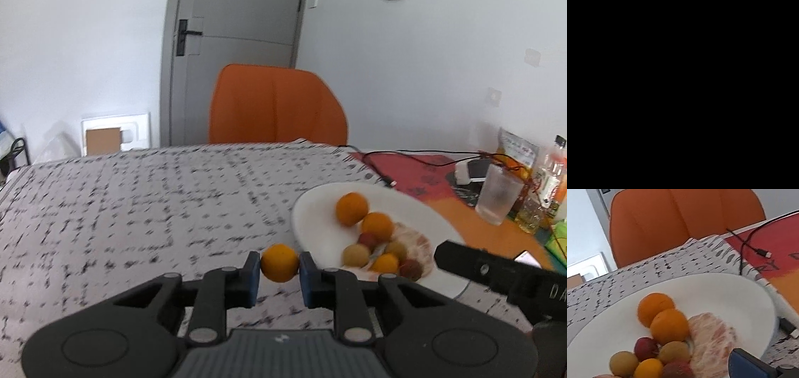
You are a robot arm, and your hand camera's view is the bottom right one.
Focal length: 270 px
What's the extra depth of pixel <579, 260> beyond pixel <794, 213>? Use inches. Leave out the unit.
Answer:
45.5
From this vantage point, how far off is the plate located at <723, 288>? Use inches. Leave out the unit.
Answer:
11.1
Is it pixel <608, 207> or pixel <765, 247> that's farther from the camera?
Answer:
pixel <608, 207>
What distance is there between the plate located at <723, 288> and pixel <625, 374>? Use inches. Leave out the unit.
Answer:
5.2
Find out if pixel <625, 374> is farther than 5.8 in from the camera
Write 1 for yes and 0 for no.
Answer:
1
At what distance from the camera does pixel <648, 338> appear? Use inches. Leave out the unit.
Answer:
9.8
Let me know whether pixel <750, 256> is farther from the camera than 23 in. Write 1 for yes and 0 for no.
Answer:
0
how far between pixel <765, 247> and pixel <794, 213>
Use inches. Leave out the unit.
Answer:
7.4
